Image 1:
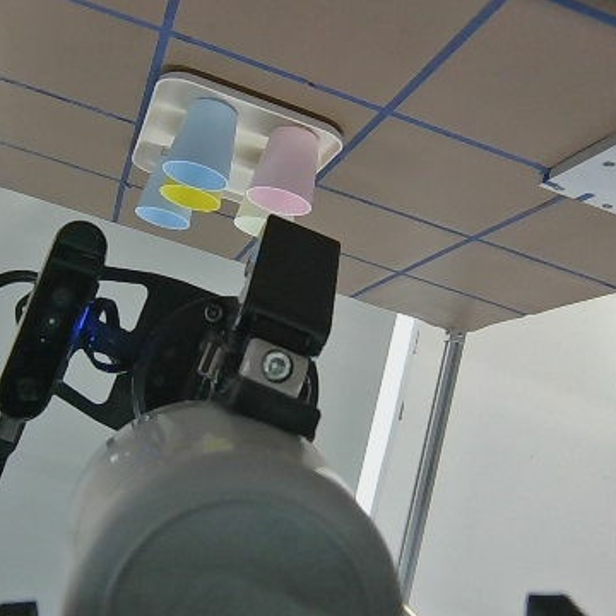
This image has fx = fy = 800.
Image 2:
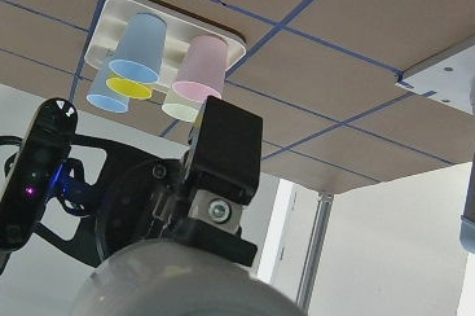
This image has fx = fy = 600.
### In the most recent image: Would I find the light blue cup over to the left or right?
Left

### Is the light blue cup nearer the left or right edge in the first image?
Left

